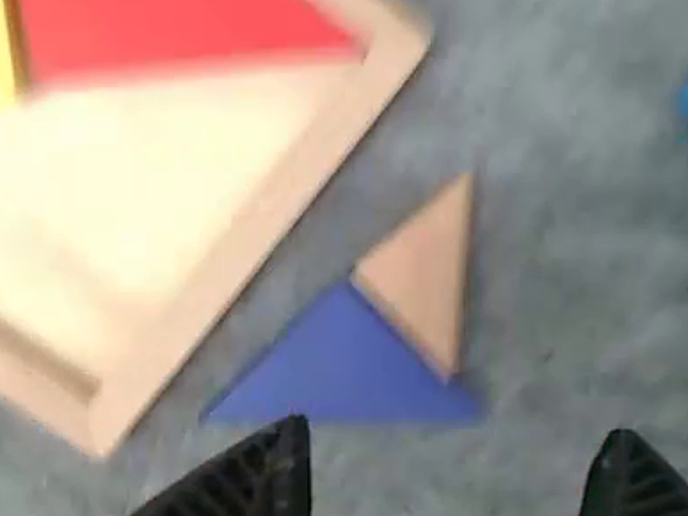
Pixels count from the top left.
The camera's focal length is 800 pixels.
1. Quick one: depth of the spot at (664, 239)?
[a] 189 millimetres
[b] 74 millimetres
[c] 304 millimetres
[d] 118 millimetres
[a]
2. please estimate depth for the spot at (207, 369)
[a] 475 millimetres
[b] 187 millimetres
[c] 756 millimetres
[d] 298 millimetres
[b]
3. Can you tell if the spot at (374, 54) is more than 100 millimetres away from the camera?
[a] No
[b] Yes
[b]
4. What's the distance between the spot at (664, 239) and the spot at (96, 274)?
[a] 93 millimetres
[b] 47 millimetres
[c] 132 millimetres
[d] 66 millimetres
[c]
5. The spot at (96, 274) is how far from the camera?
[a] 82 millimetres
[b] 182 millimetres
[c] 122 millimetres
[b]
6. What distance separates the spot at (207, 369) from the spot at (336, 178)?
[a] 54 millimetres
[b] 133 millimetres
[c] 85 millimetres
[a]
